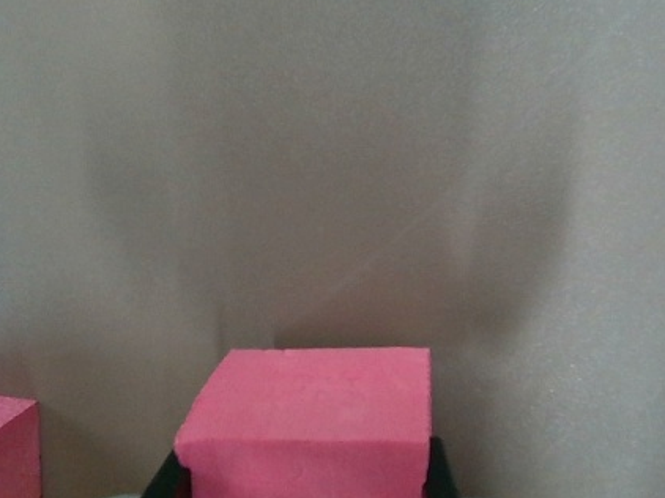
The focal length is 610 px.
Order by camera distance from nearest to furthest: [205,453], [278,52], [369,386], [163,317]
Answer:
[205,453]
[369,386]
[278,52]
[163,317]

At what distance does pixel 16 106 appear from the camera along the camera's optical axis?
0.200m

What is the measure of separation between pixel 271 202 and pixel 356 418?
76mm

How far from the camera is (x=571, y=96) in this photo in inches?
6.54

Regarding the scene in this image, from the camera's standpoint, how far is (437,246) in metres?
0.181

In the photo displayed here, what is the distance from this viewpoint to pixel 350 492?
0.441ft

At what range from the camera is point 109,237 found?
20.2 cm

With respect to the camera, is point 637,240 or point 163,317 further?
point 163,317

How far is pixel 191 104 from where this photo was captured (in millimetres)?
188

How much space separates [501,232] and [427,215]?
0.072ft

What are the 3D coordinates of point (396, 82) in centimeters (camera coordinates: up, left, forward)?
(4.8, -1.8, 17.5)

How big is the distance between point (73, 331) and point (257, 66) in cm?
11.1

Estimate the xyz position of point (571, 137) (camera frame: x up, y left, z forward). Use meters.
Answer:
(0.031, -0.066, 0.168)

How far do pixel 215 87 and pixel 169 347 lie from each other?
3.40 inches

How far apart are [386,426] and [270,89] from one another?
0.103 m

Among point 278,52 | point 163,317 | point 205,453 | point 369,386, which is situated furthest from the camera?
point 163,317

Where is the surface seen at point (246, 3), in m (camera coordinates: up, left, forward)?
(0.071, 0.025, 0.179)

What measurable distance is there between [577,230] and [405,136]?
0.184 ft

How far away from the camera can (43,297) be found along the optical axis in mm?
212

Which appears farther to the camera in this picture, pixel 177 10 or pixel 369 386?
pixel 177 10

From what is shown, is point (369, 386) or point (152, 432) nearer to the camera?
point (369, 386)

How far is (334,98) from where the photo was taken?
0.179 m

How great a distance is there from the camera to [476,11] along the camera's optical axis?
16.7 centimetres
